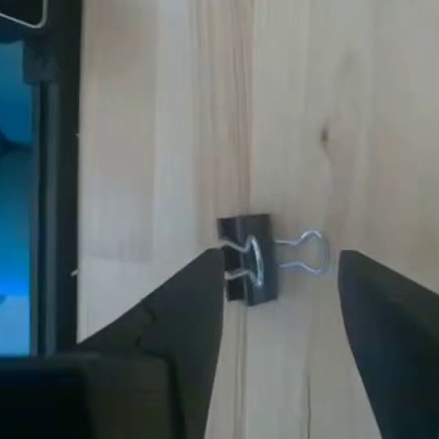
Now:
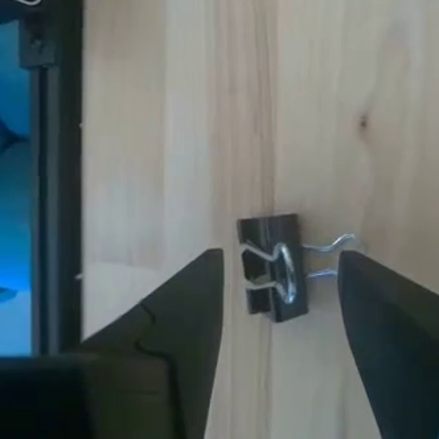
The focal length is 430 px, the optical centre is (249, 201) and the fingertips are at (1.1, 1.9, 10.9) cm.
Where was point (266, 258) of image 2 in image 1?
[240, 251]
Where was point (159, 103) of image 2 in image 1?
[149, 117]
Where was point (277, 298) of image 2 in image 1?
[249, 284]
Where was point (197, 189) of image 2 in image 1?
[183, 193]
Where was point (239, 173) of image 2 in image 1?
[220, 179]
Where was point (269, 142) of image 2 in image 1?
[245, 151]
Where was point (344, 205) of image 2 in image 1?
[308, 206]
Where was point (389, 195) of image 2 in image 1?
[346, 197]
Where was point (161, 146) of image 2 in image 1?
[151, 154]
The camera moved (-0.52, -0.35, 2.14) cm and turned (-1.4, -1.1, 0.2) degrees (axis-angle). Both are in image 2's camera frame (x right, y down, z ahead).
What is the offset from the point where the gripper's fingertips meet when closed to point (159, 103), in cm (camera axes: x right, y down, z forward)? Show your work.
Match in image 1: (149, 117)
Lens distortion: small
Without the rotation = (149, 117) rotated by (1.4, 1.1, -0.2) degrees = (157, 107)
Disparity in y = 107 - 103 = 4 px, too small to triangulate
Depth ~ 17.1 cm
Right of the camera = (x - centre x) * depth / focal length = (159 - 249) * 17.1 / 430 = -3.6 cm
Down from the camera = (y - centre y) * depth / focal length = (103 - 201) * 17.1 / 430 = -3.9 cm
Offset = (right, down, depth) - fingertips = (-3.6, -3.9, 17.1) - (1.1, 1.9, 10.9) = (-4.7, -5.8, 6.2) cm
Between the fingers? no
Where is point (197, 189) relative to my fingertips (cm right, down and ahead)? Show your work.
Match in image 1: (183, 193)
Lens distortion: small
Without the rotation = (183, 193) rotated by (1.4, 1.1, -0.2) degrees = (191, 183)
Disparity in x = 191 - 197 = -6 px, too small to triangulate
Depth ~ 16.4 cm
Right of the camera = (x - centre x) * depth / focal length = (197 - 249) * 16.4 / 430 = -2.0 cm
Down from the camera = (y - centre y) * depth / focal length = (189 - 201) * 16.4 / 430 = -0.5 cm
Offset = (right, down, depth) - fingertips = (-2.0, -0.5, 16.4) - (1.1, 1.9, 10.9) = (-3.1, -2.4, 5.5) cm
Between the fingers? no
